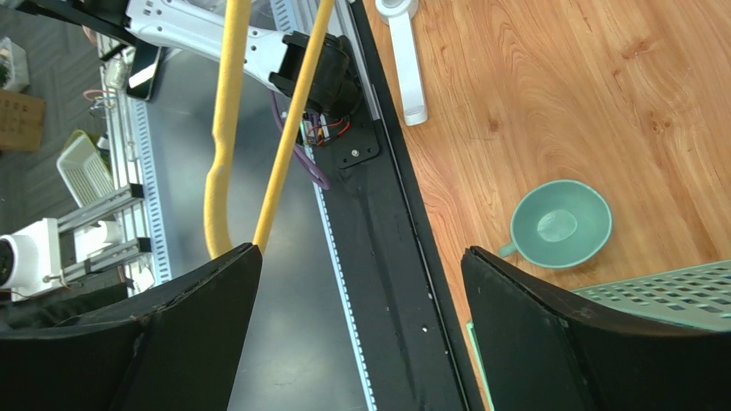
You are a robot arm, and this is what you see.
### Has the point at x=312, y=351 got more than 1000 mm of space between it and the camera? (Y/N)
N.

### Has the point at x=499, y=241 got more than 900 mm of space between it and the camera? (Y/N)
N.

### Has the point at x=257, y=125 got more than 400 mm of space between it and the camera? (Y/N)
Y.

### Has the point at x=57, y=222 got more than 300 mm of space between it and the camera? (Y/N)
Y.

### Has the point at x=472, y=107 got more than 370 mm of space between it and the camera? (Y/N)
Y.

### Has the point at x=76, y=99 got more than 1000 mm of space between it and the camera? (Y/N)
Y.

